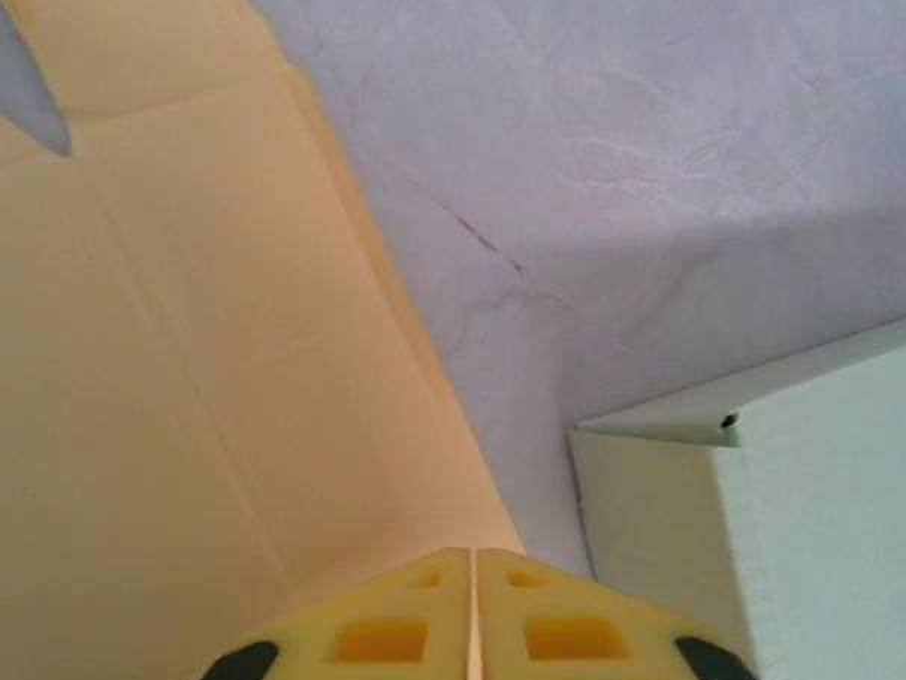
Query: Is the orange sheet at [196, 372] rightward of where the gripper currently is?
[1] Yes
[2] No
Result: [2] No
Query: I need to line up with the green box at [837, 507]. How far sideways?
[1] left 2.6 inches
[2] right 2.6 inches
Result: [2] right 2.6 inches
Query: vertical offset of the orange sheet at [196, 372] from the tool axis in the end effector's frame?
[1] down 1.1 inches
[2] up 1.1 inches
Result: [2] up 1.1 inches
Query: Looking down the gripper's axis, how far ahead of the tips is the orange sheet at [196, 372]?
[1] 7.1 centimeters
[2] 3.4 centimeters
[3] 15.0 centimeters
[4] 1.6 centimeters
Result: [4] 1.6 centimeters
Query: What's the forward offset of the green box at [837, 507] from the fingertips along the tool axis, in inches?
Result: 0.5 inches
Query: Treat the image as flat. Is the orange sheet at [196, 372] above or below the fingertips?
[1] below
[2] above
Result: [2] above
